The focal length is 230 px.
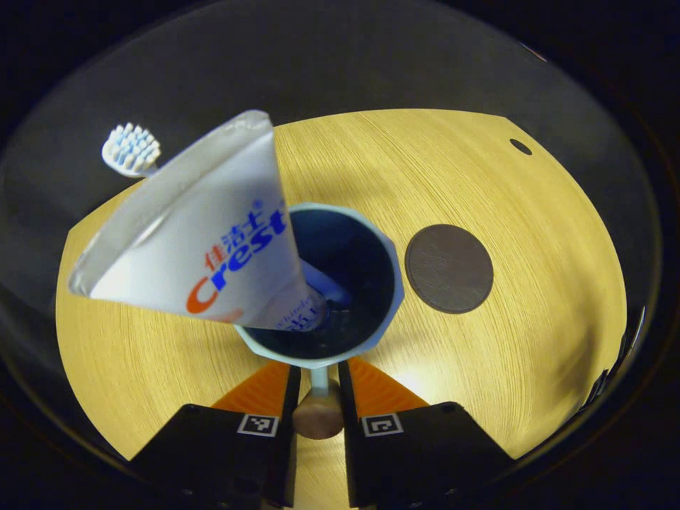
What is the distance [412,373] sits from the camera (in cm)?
18.1

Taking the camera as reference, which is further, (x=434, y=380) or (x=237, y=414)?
(x=434, y=380)

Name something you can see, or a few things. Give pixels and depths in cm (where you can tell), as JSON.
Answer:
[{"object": "dark round coaster", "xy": [450, 268], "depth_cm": 22.6}, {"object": "white toothpaste tube", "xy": [200, 241]}, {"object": "pale blue cup", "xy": [386, 283]}, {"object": "toothbrush", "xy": [130, 149]}]

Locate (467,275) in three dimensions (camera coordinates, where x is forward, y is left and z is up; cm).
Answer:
(22.3, -14.3, -2.5)

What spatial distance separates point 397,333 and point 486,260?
0.149 m

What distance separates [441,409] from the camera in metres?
0.068

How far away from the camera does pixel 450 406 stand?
0.222 feet

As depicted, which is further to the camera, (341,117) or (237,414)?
(341,117)

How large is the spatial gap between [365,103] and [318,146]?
12.8cm

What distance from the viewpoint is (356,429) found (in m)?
0.062

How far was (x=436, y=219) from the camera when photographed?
0.250m

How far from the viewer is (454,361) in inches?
7.25

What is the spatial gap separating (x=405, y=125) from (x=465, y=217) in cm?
20.5

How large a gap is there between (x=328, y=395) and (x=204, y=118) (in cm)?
36.7

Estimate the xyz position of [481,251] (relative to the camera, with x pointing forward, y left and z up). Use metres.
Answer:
(0.237, -0.173, 0.005)

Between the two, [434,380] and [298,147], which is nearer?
[434,380]

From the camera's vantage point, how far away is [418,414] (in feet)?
0.216

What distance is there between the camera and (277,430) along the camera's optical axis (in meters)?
0.057
